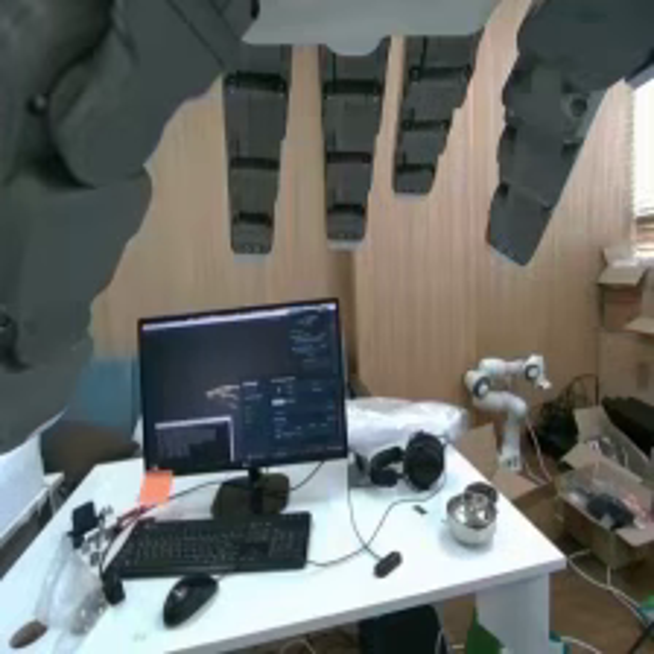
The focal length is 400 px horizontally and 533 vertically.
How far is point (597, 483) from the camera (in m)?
2.020
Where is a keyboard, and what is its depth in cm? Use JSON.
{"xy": [214, 544], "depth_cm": 90.6}
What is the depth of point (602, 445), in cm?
230.4
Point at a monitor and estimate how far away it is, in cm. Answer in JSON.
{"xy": [243, 392], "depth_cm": 106.0}
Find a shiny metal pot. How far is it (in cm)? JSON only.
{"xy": [471, 515], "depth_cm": 87.7}
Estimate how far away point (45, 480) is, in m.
1.274
